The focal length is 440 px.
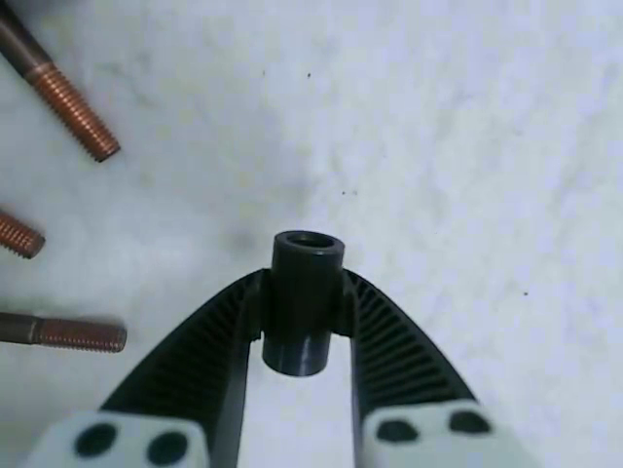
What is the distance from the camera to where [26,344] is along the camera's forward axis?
0.154 metres

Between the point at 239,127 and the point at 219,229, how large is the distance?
3.5 centimetres

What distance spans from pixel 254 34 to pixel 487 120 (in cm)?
7.8

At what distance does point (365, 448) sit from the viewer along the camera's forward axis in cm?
7.3

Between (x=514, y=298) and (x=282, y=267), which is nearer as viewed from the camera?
(x=282, y=267)

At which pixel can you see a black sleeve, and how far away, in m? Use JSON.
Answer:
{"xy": [304, 321], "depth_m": 0.121}

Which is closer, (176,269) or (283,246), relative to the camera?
(283,246)

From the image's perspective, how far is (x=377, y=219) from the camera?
15.1 centimetres

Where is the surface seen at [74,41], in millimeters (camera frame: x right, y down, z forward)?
(-74, -58, 132)

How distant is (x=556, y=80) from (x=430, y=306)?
8.6 centimetres

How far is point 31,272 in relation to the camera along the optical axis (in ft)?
0.502

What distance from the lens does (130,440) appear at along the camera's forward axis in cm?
7.1

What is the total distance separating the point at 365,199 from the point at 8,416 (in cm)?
16.1

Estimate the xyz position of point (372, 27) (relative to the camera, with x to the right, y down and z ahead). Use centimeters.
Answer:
(1.6, -6.3, 13.4)

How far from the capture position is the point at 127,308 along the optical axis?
15.7cm

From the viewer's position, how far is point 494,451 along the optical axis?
0.071m

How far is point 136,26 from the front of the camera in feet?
0.433
